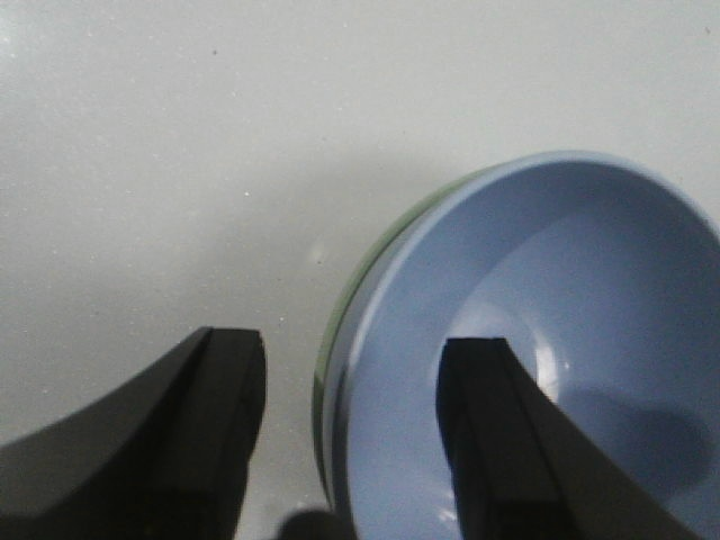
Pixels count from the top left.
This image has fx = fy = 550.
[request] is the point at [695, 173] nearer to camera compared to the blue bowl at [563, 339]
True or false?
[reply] false
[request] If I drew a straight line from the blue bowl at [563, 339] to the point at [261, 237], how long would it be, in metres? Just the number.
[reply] 0.109
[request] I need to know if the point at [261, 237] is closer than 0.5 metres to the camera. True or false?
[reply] true
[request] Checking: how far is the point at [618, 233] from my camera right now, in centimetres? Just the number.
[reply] 16.6
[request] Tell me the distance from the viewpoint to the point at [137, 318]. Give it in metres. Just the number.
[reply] 0.184
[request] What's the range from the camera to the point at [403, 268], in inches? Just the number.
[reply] 6.7
